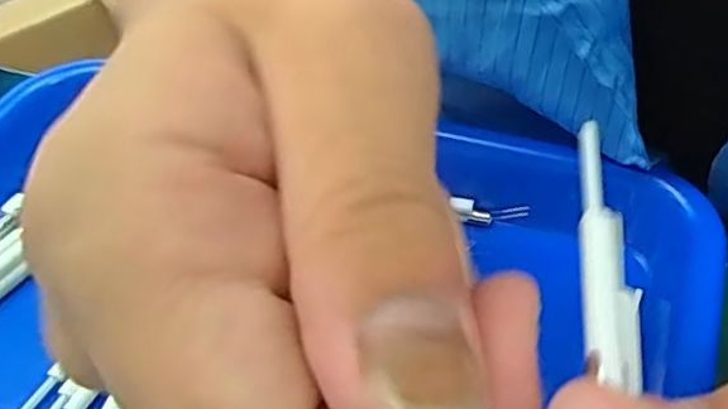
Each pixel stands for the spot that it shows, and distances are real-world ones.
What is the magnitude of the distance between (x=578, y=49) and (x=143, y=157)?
0.13 metres

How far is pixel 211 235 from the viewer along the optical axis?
0.09 meters

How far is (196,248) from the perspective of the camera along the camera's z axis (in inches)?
3.59

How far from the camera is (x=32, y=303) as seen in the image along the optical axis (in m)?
0.26

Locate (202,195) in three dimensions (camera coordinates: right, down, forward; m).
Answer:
(-0.018, -0.001, 0.095)

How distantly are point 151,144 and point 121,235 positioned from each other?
0.01 meters

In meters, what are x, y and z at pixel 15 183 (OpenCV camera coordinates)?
(-0.111, -0.007, 0.275)

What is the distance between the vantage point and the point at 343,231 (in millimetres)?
88

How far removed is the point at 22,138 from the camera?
28.1 cm

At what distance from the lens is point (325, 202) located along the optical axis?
9.0 centimetres

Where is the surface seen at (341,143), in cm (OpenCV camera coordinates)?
(-0.2, -0.8, 9.4)

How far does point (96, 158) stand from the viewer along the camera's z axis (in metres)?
0.10

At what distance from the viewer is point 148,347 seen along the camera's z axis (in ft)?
0.28

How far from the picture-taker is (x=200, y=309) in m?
0.09

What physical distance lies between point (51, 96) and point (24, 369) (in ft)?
0.33
